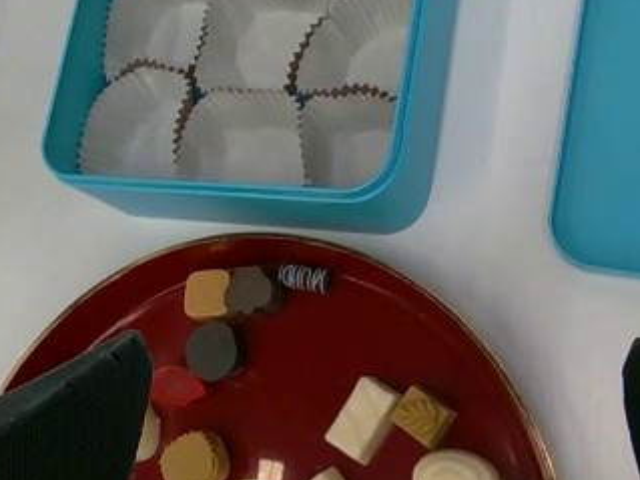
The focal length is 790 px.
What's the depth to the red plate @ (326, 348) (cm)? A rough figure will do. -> 37 cm.
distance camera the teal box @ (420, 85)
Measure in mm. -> 351 mm.
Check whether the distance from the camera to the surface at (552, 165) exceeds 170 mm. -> Yep.
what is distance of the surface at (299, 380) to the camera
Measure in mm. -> 375 mm.
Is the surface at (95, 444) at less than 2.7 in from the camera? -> Nope.
